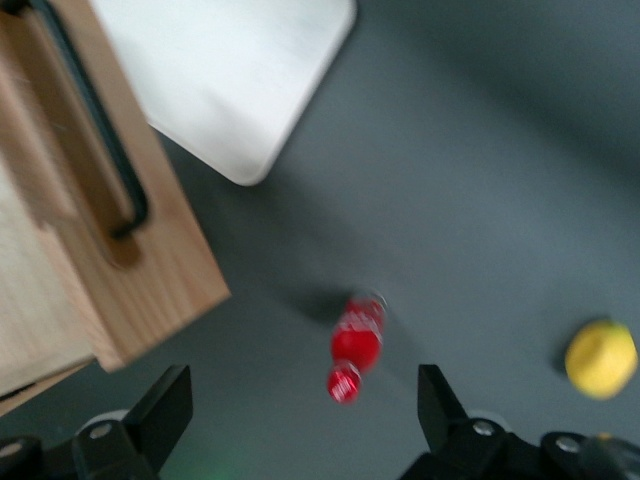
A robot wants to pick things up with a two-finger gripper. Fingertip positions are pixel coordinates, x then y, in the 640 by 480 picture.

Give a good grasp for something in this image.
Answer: [[324, 356], [375, 374]]

